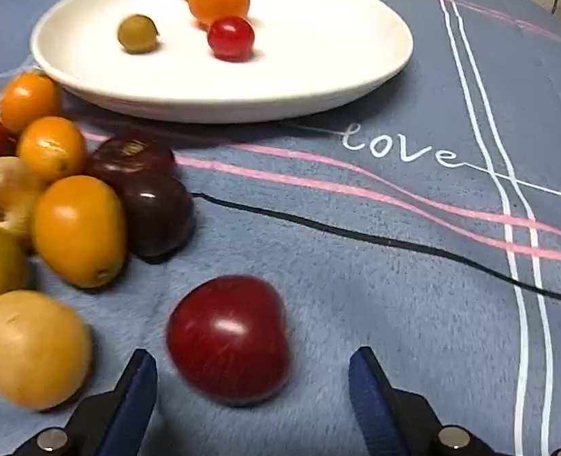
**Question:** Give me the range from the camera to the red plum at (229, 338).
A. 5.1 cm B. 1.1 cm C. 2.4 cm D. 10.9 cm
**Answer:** D.

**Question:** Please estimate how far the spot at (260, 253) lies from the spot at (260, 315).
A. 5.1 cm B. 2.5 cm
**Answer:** A.

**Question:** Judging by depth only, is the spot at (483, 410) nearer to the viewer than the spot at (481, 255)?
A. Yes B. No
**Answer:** A.

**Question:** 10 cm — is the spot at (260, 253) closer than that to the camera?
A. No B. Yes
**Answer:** A.

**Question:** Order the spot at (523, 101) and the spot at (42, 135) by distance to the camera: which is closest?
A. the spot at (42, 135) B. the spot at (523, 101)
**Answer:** A.

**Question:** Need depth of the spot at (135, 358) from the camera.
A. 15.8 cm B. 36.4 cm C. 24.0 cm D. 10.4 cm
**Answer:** D.

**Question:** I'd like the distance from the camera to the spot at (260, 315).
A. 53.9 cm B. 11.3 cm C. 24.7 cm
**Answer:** B.

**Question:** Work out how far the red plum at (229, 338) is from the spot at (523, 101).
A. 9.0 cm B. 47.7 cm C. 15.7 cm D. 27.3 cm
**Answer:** D.

